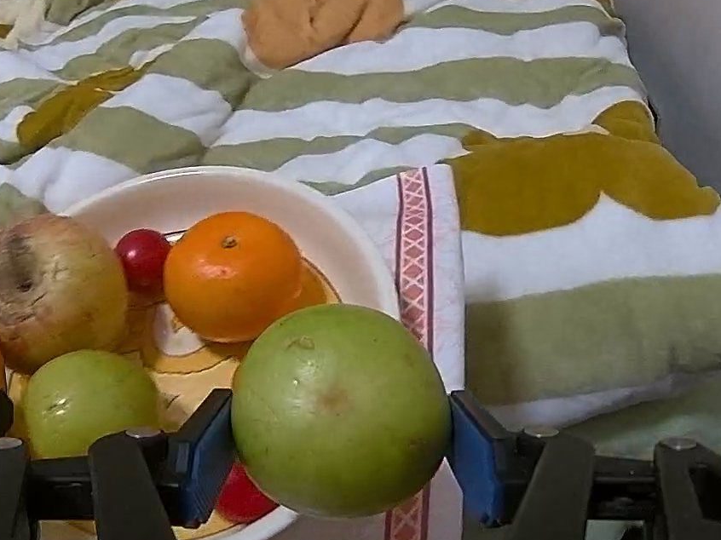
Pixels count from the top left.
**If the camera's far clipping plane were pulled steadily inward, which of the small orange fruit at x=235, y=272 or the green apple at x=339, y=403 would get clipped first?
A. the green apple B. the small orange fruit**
B. the small orange fruit

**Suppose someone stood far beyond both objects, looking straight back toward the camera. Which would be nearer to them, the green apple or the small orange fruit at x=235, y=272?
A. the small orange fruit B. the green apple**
A. the small orange fruit

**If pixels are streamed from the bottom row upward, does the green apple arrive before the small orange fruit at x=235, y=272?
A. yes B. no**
A. yes

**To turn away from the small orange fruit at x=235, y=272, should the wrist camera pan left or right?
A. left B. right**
B. right

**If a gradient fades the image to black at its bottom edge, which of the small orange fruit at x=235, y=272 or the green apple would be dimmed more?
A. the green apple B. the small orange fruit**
A. the green apple

